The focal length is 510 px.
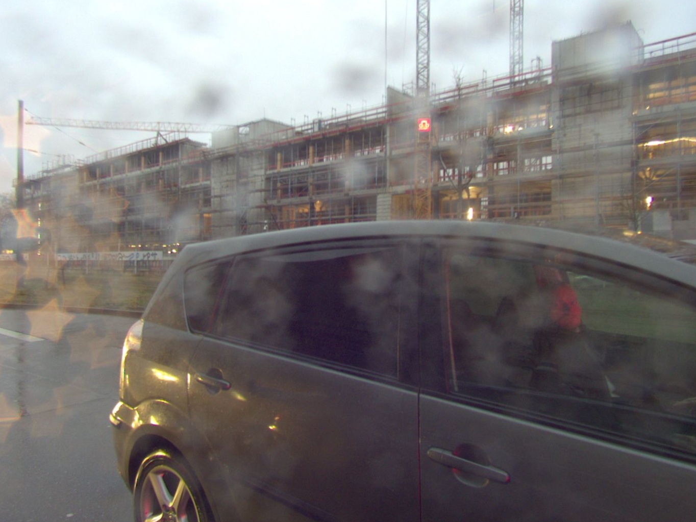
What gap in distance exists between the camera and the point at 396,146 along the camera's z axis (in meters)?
54.8

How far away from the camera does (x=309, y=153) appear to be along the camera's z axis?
6018 centimetres

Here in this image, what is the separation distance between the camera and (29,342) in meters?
8.38

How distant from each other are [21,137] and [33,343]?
22.5 m

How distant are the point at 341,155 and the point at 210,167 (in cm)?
2213

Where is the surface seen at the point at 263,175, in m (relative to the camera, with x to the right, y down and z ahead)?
(-11.04, -10.77, 64.98)

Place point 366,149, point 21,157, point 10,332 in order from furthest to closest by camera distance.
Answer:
point 366,149, point 21,157, point 10,332

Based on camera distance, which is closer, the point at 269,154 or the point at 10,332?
the point at 10,332

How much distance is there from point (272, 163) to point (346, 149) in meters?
13.5

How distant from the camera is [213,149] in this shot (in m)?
71.2

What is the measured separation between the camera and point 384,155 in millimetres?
54150

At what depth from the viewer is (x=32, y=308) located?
1322 cm

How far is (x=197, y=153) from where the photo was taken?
72.6 meters

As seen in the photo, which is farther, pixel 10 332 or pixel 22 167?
pixel 22 167

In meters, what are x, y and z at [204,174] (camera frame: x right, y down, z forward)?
(-21.33, -12.37, 73.29)

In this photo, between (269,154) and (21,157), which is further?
(269,154)

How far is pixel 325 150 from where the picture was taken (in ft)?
213

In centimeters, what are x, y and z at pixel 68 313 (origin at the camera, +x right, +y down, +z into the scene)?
(-723, 131, 1261)

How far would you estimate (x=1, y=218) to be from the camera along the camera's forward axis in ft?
96.4

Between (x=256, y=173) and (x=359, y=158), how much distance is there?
16.5 m

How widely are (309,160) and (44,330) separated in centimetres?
5219

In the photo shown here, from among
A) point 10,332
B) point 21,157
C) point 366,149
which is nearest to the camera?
point 10,332

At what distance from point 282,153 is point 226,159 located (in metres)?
8.38
